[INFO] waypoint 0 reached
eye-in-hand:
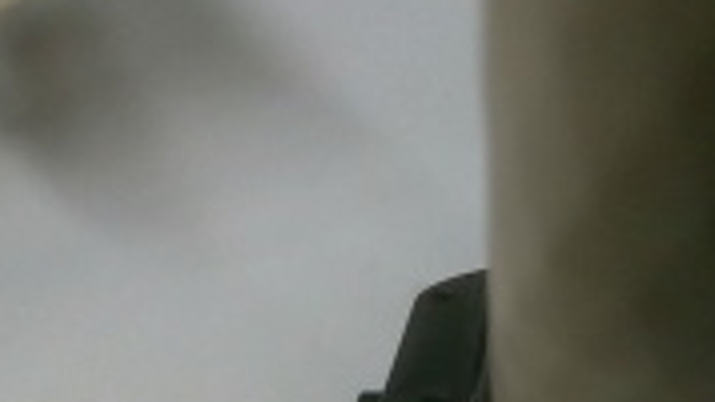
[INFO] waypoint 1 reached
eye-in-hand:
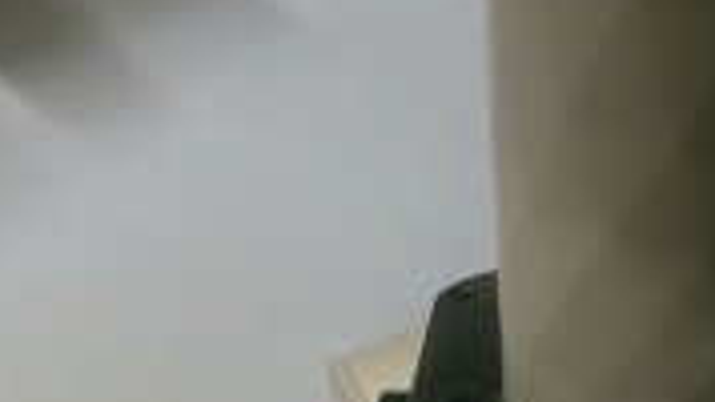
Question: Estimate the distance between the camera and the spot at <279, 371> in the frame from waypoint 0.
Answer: about 10.4 inches

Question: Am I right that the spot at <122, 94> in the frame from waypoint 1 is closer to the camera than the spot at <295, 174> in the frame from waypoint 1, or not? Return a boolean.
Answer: false

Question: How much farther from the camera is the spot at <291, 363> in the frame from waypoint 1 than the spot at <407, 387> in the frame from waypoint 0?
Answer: 7.8 inches

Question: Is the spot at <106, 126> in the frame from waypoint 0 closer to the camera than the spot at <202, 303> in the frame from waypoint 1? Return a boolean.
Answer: false

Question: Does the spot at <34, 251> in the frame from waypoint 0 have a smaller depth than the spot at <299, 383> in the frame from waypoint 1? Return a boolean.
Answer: false

